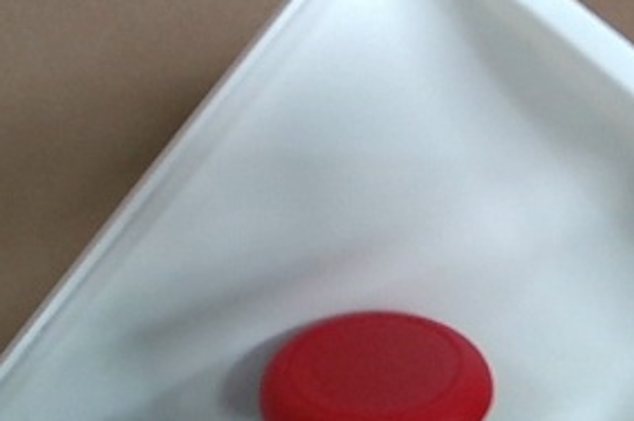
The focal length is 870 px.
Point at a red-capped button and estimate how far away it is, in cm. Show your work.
Position in the image: (373, 390)
Endpoints: (260, 394), (491, 394)
Span in pixels = 491 - 260 = 231 px
Physical span ~ 4.5 cm
Depth = focal length * physical span / span in pixels = 870 * 4.5 / 231 = 16.9 cm
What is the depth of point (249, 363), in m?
0.186
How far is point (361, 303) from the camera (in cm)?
18.2
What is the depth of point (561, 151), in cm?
16.8
